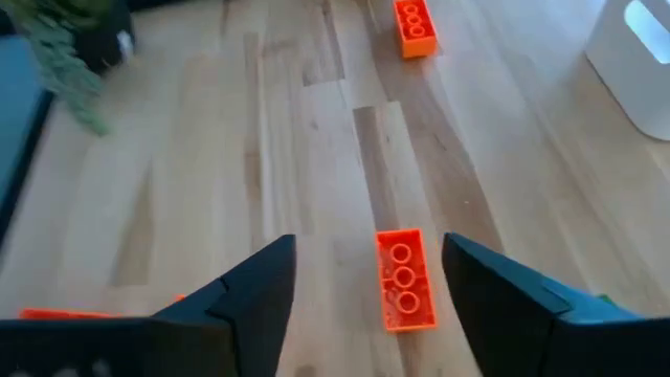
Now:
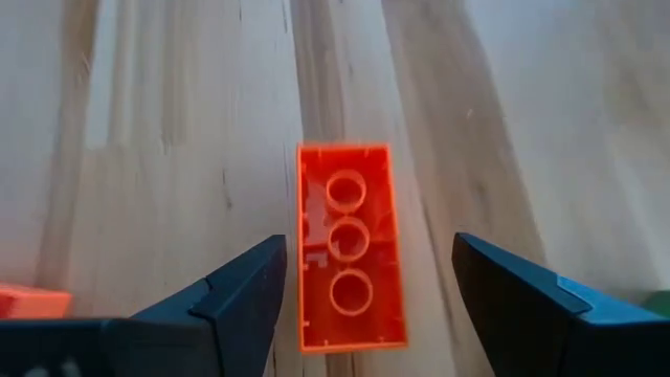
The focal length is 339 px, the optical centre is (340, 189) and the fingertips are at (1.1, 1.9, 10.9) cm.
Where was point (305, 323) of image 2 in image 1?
[387, 317]
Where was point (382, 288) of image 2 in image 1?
[423, 300]
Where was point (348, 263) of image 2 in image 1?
[405, 288]
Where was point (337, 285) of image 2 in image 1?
[401, 299]
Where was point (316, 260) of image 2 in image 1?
[390, 287]
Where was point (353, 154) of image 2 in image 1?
[403, 234]
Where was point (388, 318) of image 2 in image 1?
[426, 314]
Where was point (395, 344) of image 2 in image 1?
[430, 325]
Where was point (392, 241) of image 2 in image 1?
[425, 277]
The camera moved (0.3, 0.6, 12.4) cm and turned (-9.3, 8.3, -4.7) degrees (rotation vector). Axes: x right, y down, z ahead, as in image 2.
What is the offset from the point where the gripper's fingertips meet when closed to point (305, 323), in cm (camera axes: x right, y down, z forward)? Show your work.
Same point in image 1: (387, 317)
Lens distortion: small
With the camera's turn undone = (387, 317) rotated by (9.3, -8.3, 4.7) degrees = (329, 258)
Shift in y = 258 - 323 = -65 px
Pixels from centre = 258 - 189 = 69 px
Depth = (focal length * move down - pixels from centre * move ahead) / shift = (339 * 0.6 - 69 * 12.4) / (-65) = (203.4 - 855.6) / (-65) = -652.2 / (-65) = 10.0 cm
Right of the camera = (x - centre x) * depth / focal length = (305 - 340) * 10.0 / 339 = -1.0 cm
Down from the camera = (y - centre y) * depth / focal length = (323 - 189) * 10.0 / 339 = 4.0 cm
From the fingertips = (right, down, depth) - fingertips = (-1.0, 4.0, 10.0) - (1.1, 1.9, 10.9) = (-2.1, 2.1, -0.9) cm
Between the fingers? maybe
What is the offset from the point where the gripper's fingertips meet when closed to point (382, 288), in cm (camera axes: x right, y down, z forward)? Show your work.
Same point in image 1: (423, 300)
Lens distortion: small
With the camera's turn undone = (423, 300) rotated by (9.3, -8.3, 4.7) degrees = (364, 244)
Shift in y = 244 - 288 = -44 px
Pixels from centre = 244 - 189 = 55 px
Depth = (focal length * move down - pixels from centre * move ahead) / shift = (339 * 0.6 - 55 * 12.4) / (-44) = (203.4 - 682) / (-44) = -478.6 / (-44) = 10.9 cm
Right of the camera = (x - centre x) * depth / focal length = (382 - 340) * 10.9 / 339 = 1.4 cm
Down from the camera = (y - centre y) * depth / focal length = (288 - 189) * 10.9 / 339 = 3.2 cm
From the fingertips = (right, down, depth) - fingertips = (1.4, 3.2, 10.9) - (1.1, 1.9, 10.9) = (0.3, 1.3, 0.0) cm
Between the fingers? maybe
